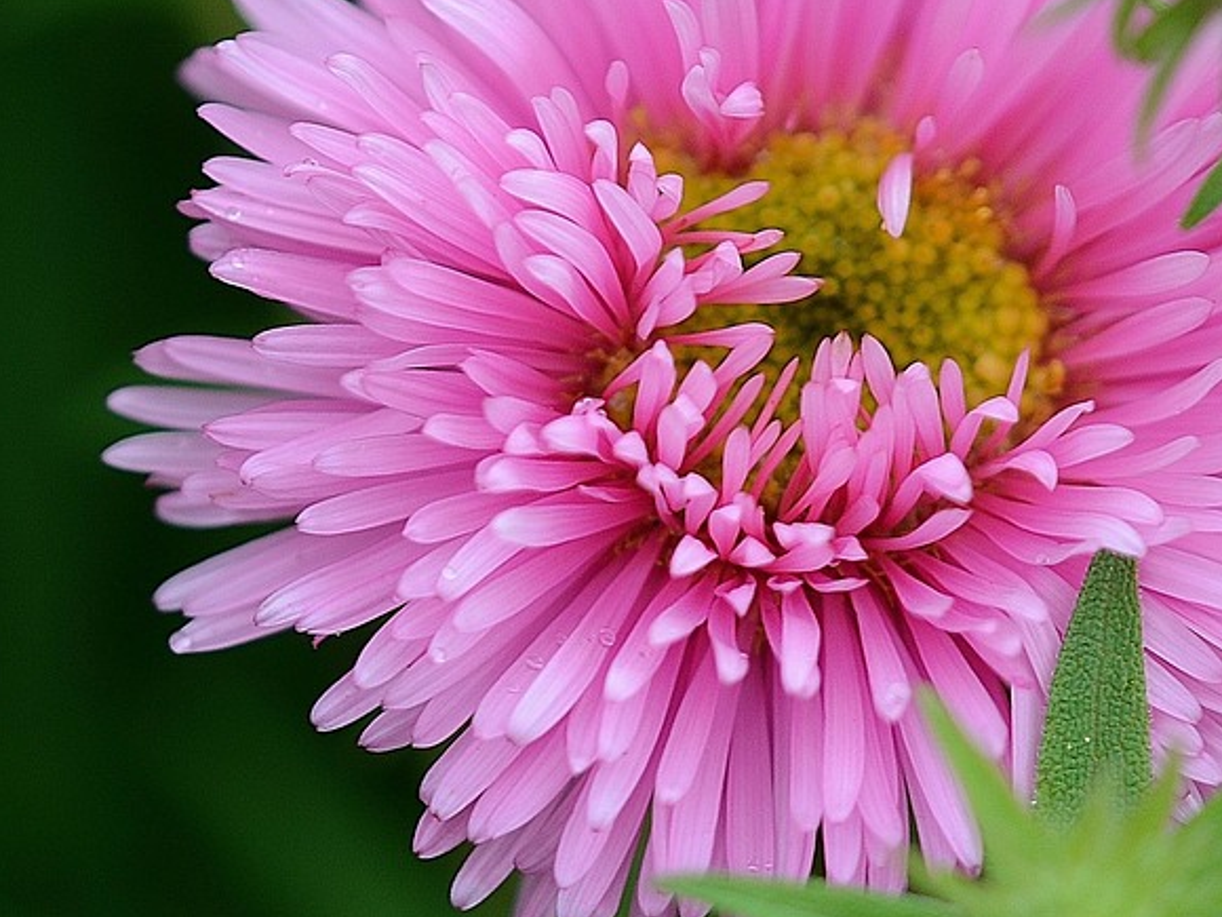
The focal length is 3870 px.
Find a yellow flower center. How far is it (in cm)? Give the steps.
Position in the image: (879, 266)
Endpoints: (652, 142), (1062, 374)
Apparent size = √((1062 − 652)² + (374 − 142)²) = 471 px
Physical size ≈ 1.4 cm
Distance from the camera = focal length × physical size ÷ apparent size = 3870 × 1.4 ÷ 471 = 11.5 cm
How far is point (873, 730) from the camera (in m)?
0.103
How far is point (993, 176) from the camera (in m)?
0.116
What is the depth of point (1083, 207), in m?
0.112
